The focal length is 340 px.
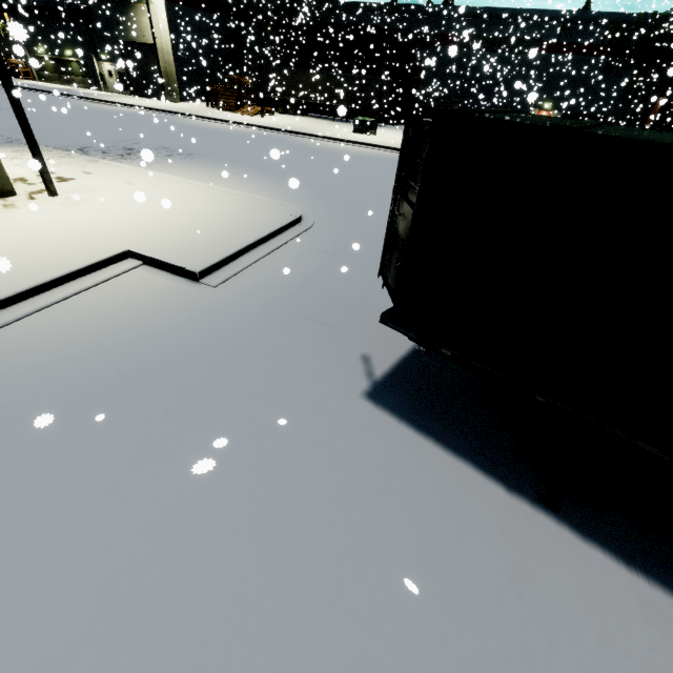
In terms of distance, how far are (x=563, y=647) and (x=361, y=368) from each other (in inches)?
148

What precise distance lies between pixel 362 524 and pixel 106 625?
2.36 metres

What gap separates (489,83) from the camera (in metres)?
40.9

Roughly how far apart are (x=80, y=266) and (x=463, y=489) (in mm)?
7967

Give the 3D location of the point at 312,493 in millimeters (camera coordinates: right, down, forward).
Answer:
(-269, 1787, 3824)

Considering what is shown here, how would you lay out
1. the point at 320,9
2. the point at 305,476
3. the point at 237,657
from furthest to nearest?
the point at 320,9, the point at 305,476, the point at 237,657

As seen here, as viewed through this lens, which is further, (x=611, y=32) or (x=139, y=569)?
(x=611, y=32)

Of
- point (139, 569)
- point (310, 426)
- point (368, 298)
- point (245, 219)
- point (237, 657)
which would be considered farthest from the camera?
point (245, 219)

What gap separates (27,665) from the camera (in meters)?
2.59

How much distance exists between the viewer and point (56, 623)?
2.79 meters

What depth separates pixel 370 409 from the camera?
16.0 feet

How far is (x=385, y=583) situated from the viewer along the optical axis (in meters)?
3.21

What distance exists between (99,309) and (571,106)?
52210 millimetres

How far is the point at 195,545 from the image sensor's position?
10.9 feet

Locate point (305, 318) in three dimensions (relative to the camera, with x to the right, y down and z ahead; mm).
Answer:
(-604, -358, 6551)

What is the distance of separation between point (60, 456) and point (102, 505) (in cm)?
92

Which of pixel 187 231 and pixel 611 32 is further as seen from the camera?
pixel 611 32

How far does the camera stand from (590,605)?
3209mm

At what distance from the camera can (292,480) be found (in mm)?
3939

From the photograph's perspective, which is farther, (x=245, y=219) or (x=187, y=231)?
(x=245, y=219)

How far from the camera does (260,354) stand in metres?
5.61

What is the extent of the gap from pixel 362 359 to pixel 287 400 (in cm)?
152

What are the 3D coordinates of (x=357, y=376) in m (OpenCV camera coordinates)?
(0.33, 0.65, 5.39)
